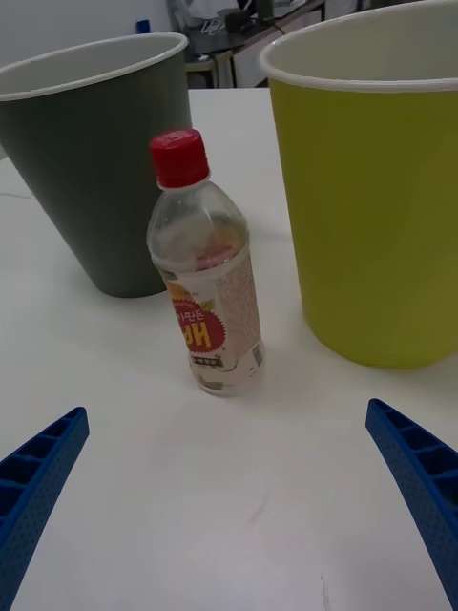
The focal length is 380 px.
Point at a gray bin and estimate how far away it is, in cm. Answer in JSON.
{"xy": [100, 161], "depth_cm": 31.3}
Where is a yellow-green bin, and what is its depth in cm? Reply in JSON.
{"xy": [372, 187], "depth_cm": 19.9}
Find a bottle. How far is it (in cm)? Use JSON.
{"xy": [204, 273], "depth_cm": 23.2}
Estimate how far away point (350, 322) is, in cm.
29.4
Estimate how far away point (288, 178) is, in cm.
25.2
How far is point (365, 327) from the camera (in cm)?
28.8
